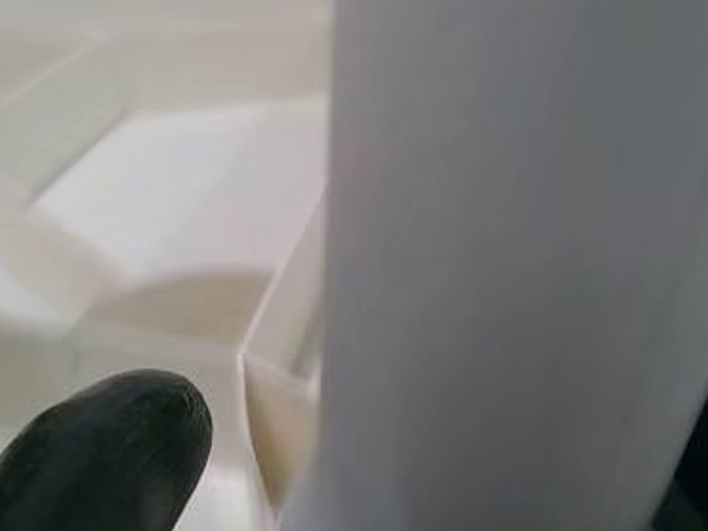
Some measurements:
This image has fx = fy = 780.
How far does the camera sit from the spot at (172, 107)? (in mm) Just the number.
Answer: 311
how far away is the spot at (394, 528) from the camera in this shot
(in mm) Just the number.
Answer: 70
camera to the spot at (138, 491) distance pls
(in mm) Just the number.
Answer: 72
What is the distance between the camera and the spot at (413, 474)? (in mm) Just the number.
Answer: 66
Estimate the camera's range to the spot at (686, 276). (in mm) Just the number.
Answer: 54
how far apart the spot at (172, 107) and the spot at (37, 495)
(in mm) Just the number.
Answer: 264
